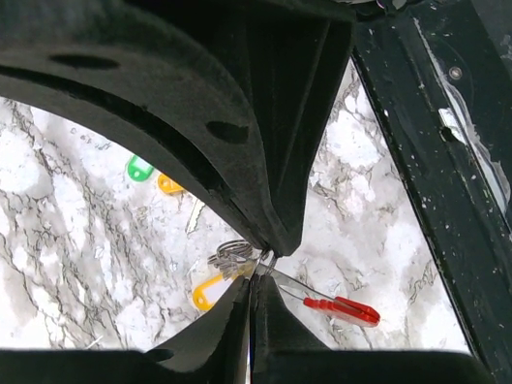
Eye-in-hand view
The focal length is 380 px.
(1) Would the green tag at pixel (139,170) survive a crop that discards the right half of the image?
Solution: yes
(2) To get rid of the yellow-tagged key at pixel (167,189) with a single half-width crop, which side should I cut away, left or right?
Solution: left
